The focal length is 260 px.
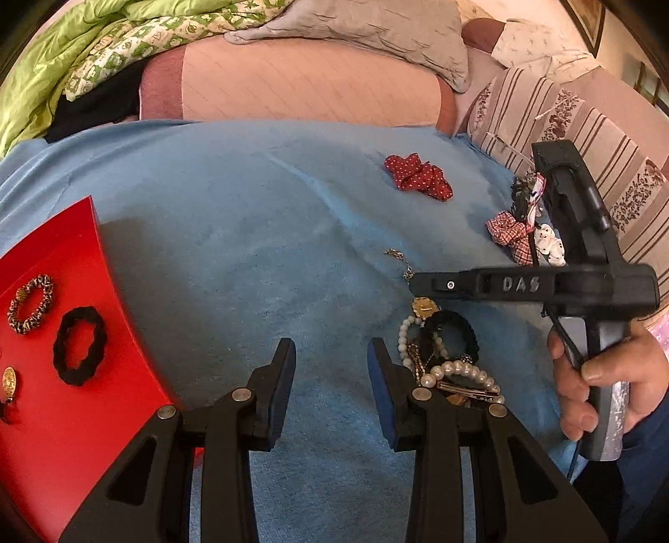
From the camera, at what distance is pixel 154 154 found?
26.3 centimetres

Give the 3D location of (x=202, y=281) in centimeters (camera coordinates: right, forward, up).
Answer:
(-9.5, 17.0, -0.2)

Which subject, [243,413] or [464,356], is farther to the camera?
[464,356]

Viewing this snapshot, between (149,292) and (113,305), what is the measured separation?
3.1cm

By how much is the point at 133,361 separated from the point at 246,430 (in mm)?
112

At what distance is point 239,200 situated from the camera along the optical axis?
0.234 m

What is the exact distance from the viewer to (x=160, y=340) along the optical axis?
135 mm

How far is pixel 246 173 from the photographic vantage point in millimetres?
265

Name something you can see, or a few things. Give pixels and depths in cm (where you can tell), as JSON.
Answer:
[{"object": "black scrunchie", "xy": [454, 330], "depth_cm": 19.3}, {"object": "red tray", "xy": [84, 418]}, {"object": "green blanket", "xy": [63, 63]}, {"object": "pearl strand", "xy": [456, 370]}, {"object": "blue towel", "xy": [251, 234], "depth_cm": 20.9}, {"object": "patterned scrunchie", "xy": [30, 304]}]

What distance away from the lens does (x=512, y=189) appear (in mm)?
417

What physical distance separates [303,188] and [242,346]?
18.5 cm

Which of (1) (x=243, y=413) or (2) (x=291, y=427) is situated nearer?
(1) (x=243, y=413)

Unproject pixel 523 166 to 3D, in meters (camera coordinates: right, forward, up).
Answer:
(0.506, 0.492, 0.299)

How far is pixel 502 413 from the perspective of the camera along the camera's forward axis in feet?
0.200

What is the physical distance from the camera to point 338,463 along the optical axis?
11.5 cm

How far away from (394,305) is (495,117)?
0.698 metres

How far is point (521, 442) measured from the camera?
4.7 centimetres

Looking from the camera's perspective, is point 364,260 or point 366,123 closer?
point 364,260
